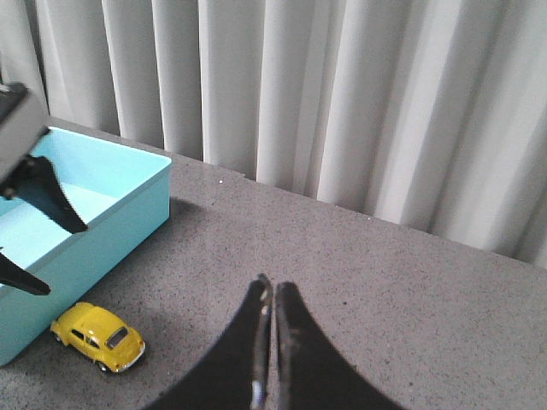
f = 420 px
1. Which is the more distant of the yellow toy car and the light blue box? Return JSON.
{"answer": "light blue box"}
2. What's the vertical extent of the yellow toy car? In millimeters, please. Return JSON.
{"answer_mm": 37}
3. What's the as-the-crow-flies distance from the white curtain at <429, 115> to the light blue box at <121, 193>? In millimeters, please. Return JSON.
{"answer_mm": 487}
